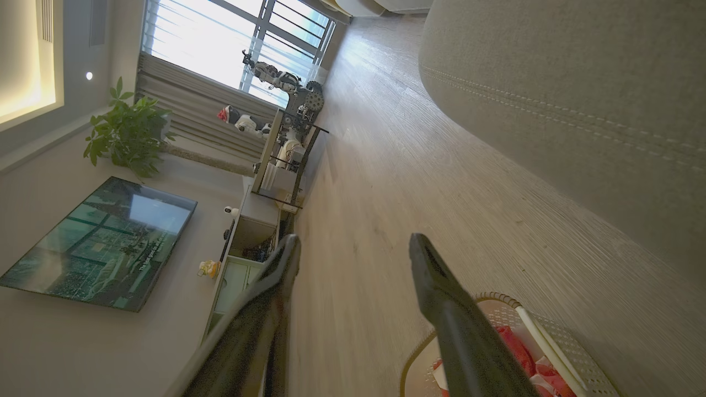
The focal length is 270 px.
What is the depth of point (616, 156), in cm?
20.2
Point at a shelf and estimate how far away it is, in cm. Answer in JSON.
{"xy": [284, 166], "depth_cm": 282.8}
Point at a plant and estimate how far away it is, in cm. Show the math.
Pixel: (129, 129)
Opposite edges: (115, 164), (147, 96)
Apparent size = √((147 - 115)² + (164 - 96)²) = 75 px
True size ≈ 86.9 cm
Depth = focal length × true size / apparent size = 270 × 86.9 / 75 = 312.8 cm
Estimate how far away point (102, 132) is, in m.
2.992
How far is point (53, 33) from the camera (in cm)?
240.0
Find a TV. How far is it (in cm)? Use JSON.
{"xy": [99, 243], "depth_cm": 216.6}
